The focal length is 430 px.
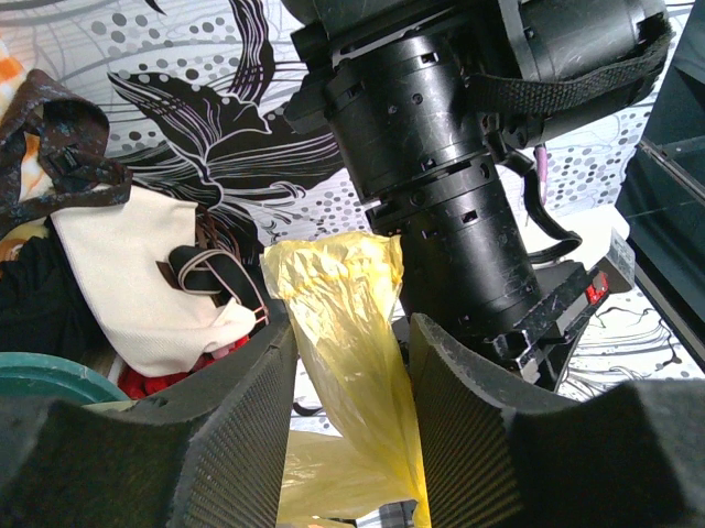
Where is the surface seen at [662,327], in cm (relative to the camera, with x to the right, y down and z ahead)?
(55.6, 10.3, 76.2)

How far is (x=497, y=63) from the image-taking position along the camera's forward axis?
0.500 feet

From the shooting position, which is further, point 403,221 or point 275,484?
point 403,221

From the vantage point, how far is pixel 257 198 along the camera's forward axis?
72.5cm

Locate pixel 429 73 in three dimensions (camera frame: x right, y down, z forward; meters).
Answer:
(0.027, -0.070, 0.152)

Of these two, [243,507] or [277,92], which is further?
[277,92]

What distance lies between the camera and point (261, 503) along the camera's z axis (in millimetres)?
93

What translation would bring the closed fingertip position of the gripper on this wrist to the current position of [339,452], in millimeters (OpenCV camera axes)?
(-5, 48, 6)

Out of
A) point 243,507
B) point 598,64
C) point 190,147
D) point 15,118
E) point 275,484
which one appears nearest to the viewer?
point 243,507

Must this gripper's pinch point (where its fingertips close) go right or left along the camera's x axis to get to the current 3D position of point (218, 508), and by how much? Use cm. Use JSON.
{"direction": "left", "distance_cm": 2.2}

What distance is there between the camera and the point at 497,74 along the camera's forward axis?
153 mm

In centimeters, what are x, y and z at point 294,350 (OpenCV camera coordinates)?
(-1.9, 2.6, 13.8)

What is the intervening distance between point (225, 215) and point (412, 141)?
63.5 cm

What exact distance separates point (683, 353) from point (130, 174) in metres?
0.918

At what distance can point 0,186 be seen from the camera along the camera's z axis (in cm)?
44.4

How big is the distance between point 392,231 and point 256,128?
0.526 m

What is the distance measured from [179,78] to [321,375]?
1.830ft

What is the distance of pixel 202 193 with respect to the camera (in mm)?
701

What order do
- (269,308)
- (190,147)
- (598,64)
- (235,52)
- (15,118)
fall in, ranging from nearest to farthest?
(598,64) < (15,118) < (235,52) < (190,147) < (269,308)

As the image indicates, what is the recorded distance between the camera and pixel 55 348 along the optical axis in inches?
18.61

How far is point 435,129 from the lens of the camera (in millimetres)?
155

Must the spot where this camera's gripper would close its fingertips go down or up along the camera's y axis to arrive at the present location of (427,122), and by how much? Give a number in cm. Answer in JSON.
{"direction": "up", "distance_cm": 7.2}

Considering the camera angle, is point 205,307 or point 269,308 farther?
point 269,308

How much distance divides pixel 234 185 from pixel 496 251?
0.608m

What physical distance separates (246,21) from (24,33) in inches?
10.16

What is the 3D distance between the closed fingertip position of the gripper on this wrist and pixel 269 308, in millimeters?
587

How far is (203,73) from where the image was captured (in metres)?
0.562
